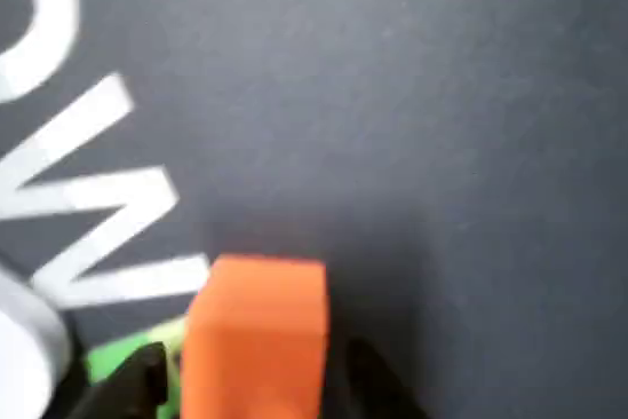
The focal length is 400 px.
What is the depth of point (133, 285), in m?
0.097
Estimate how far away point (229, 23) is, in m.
0.079
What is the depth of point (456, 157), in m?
0.085
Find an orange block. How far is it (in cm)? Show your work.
Location: (256, 352)
Edges: (182, 347), (326, 356)
Span in the image = sqrt((326 - 182)^2 + (356 - 347)^2) = 144 px
Physical span ≈ 2.5 cm
Depth = focal length * physical span / span in the image = 400 * 2.5 / 144 = 6.9 cm
